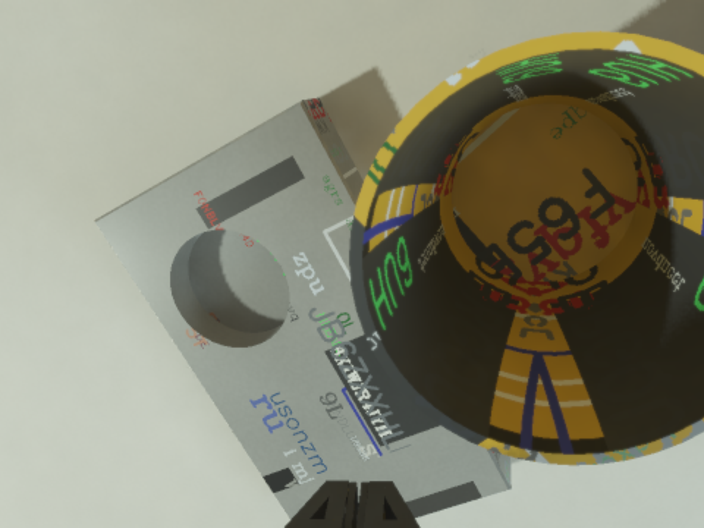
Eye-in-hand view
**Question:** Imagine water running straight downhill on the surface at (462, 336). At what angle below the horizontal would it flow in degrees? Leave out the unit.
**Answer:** 80

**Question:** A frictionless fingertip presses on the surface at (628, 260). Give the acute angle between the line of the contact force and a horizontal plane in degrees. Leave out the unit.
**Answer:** 13

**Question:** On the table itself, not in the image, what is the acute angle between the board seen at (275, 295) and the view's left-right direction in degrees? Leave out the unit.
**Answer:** 61

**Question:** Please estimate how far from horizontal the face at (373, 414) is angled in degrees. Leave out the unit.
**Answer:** 0

